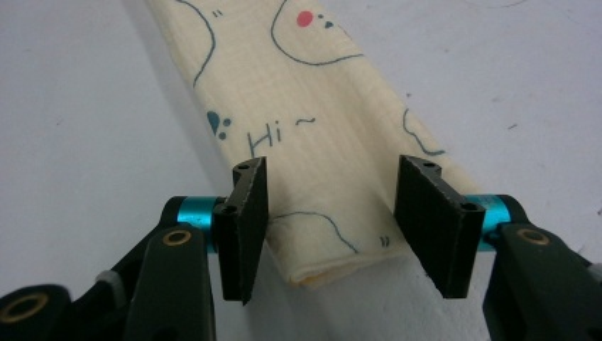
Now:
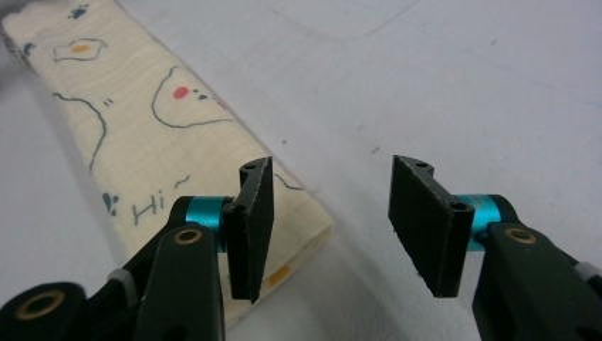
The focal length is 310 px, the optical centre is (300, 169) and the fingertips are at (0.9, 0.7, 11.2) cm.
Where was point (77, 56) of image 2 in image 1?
out of view
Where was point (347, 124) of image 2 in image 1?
[480, 93]
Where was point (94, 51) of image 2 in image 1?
out of view
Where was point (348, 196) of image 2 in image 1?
[482, 166]
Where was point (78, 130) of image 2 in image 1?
[184, 34]
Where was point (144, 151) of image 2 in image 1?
[259, 75]
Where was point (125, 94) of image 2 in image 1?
[237, 9]
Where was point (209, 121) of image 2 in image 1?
[339, 58]
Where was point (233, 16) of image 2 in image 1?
out of view
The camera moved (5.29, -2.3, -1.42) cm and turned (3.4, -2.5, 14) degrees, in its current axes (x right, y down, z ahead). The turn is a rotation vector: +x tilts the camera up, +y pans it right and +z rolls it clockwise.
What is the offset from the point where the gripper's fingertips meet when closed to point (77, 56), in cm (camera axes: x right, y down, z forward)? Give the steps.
Match in image 1: out of view, so can't triangulate
Depth ≈ 20.0 cm
Right of the camera ≈ -14.6 cm
Down from the camera ≈ -7.4 cm
Offset = (right, down, depth) − fingertips = (-14.6, -7.4, 20.0) − (0.9, 0.7, 11.2) = (-15.5, -8.1, 8.8) cm
Between the fingers? no
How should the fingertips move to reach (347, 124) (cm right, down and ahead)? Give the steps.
Match in image 1: (480, 93)
Lens distortion: small
Corrected for the turn = (480, 93) rotated by (-3.4, 2.5, -14) degrees = (473, 67)
Parallax in x = 473 − 347 = 126 px
Pixels from centre = 473 − 300 = 173 px
Depth = (focal length × move right − pixels from centre × move ahead) ÷ parallax = (310 × 5.29 − 173 × (-1.42)) ÷ 126 = (1639.9 − (-245.66)) ÷ 126 = 1885.56 ÷ 126 = 15.0 cm
Right of the camera = (x − centre x) × depth ÷ focal length = (347 − 300) × 15.0 ÷ 310 = 2.3 cm
Down from the camera = (y − centre y) × depth ÷ focal length = (124 − 169) × 15.0 ÷ 310 = -2.2 cm
Offset = (right, down, depth) − fingertips = (2.3, -2.2, 15.0) − (0.9, 0.7, 11.2) = (1.4, -2.9, 3.8) cm
Between the fingers? no
